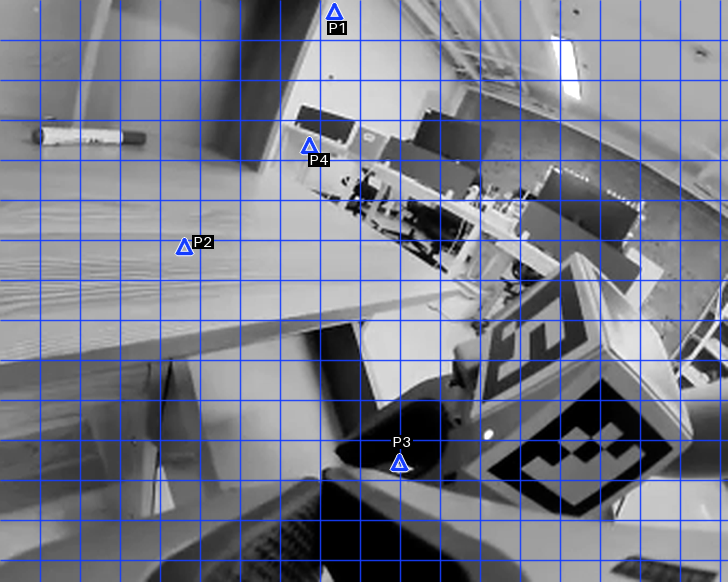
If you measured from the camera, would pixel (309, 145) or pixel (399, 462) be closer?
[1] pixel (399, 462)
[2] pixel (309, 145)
1

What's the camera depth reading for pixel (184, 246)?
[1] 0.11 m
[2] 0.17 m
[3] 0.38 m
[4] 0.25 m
2

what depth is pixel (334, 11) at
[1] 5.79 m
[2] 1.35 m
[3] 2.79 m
3

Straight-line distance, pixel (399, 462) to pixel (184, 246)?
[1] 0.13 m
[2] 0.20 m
2

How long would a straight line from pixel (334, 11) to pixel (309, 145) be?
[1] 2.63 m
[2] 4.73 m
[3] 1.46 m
3

